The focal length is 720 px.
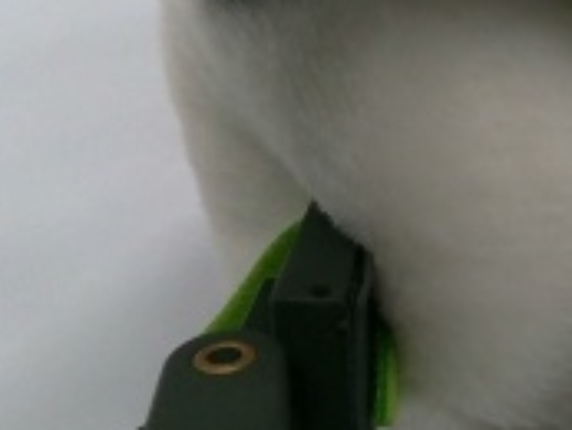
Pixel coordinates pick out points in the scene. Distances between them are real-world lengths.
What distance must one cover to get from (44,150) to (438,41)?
150mm

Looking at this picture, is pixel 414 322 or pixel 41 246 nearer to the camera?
pixel 414 322

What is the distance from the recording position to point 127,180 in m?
0.21

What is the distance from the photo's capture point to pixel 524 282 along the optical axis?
0.257ft

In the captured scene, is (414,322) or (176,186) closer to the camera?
(414,322)

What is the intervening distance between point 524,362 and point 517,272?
1.4 centimetres

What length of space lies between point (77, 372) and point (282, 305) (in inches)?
4.35

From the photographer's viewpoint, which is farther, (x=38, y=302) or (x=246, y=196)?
(x=38, y=302)

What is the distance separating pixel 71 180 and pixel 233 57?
0.415ft

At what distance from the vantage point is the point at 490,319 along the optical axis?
0.271 ft

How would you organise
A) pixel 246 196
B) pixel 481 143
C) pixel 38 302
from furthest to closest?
pixel 38 302
pixel 246 196
pixel 481 143

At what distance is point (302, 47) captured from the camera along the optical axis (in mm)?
79

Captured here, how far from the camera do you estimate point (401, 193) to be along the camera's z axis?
0.08 m

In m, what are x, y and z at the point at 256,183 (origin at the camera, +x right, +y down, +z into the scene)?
(-0.004, -0.005, 0.106)

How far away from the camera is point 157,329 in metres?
0.18

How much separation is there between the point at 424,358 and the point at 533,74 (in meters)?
0.04

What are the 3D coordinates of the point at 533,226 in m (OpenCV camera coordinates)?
(0.027, 0.001, 0.074)

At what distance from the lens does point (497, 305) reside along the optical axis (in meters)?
0.08

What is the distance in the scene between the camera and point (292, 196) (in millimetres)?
102

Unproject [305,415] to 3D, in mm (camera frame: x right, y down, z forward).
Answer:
(2, 21, 78)

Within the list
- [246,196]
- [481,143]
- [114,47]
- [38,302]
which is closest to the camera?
[481,143]

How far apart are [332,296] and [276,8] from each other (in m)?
0.03

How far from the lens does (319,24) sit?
3.01 inches
